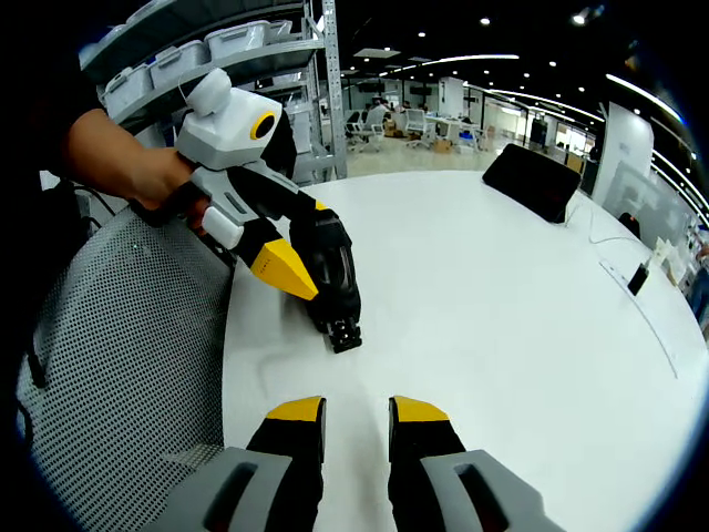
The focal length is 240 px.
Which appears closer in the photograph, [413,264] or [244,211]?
[244,211]

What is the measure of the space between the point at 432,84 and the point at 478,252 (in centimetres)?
609.0

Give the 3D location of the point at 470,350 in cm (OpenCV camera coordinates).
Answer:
(9.6, 5.9, 17.6)

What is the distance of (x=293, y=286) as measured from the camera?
0.533 ft

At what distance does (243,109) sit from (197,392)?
9.33 inches

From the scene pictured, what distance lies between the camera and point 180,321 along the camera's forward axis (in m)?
0.18

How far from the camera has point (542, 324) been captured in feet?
0.60

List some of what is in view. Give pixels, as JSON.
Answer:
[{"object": "mesh chair", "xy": [123, 367]}]

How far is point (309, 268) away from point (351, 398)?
10.4 centimetres

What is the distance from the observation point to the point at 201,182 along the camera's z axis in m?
0.13

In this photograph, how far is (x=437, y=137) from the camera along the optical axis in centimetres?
353.9

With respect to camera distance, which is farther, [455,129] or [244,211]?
[455,129]

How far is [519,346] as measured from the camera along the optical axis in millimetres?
171

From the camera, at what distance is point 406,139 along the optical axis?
3917 mm

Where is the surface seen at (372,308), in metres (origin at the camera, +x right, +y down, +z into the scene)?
(0.015, 0.027, 0.221)

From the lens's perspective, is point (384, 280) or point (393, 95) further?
point (393, 95)

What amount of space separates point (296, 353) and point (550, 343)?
0.24 metres

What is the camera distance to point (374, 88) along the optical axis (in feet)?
13.62
